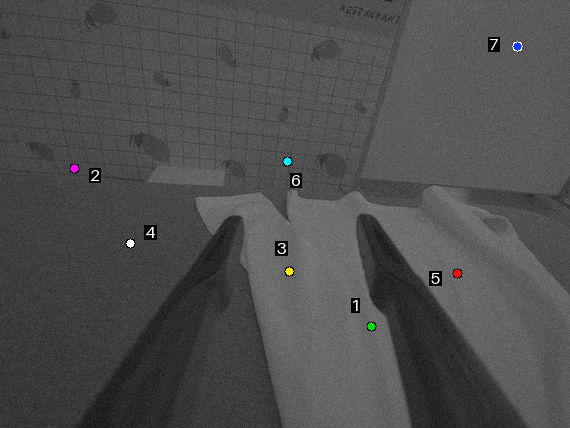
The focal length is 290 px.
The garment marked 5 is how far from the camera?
0.359 m

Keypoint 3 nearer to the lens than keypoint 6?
yep

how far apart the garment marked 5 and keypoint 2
1.107 m

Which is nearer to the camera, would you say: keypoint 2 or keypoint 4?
keypoint 4

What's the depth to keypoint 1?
0.279 m

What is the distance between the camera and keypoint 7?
0.983 m

